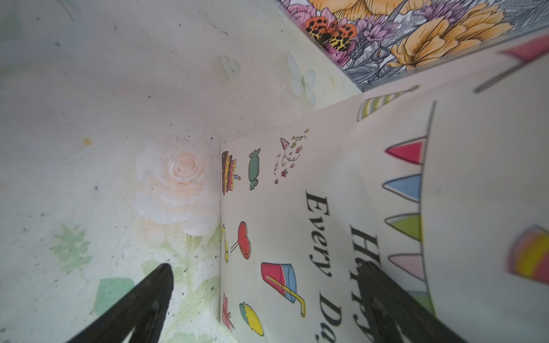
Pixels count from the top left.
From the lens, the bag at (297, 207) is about 135 mm away.
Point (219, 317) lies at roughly 235 mm from the camera.
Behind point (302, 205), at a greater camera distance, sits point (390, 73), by 503 mm.
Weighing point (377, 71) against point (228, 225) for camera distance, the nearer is point (228, 225).
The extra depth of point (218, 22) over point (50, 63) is 120 mm.
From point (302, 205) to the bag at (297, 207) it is 5 mm.
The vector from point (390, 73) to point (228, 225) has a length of 705 mm.
